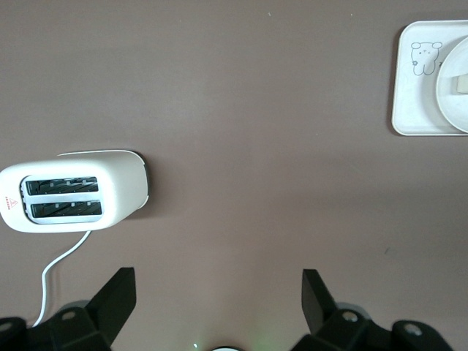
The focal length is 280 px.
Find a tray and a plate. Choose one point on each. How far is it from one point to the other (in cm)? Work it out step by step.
Tray: pixel (426, 43), depth ≈ 55.8 cm
Plate: pixel (452, 102), depth ≈ 57.9 cm
Offset in the image plane ≈ 13.1 cm
Depth offset = 57.9 - 55.8 = 2.1 cm
Distance = √(offset in the image plane² + depth offset²) = √(13.1² + 2.1²) = 13.3 cm
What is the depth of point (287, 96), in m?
0.595
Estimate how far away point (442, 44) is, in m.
0.558
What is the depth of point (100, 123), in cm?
61.9
